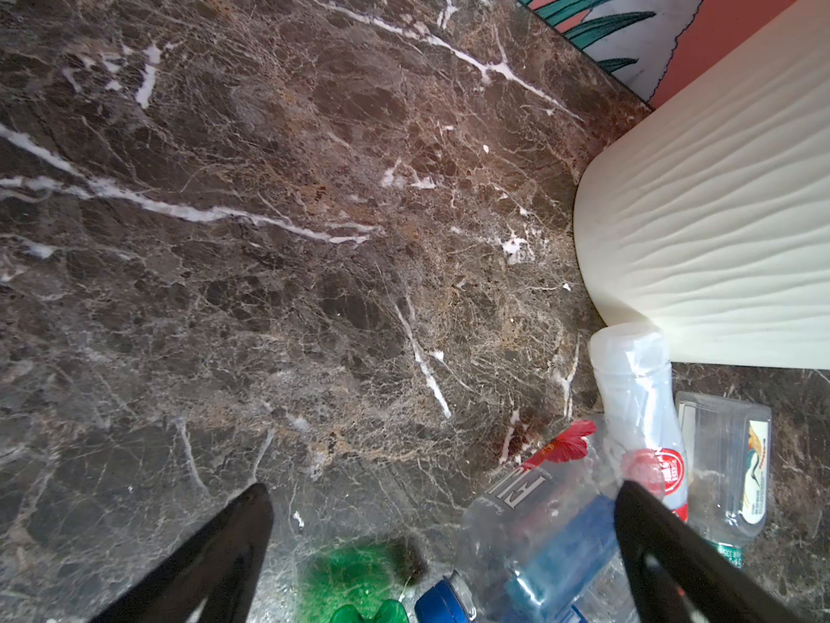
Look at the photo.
### If this photo were mirrored horizontally, which would appear on the right, the blue cap @ (445, 604) or the white cap @ (628, 349)?
A. the white cap
B. the blue cap
B

### Suppose I flip the picture like a mirror. Where does the blue cap @ (445, 604) land relative to the white cap @ (628, 349): left or right?
A. right
B. left
A

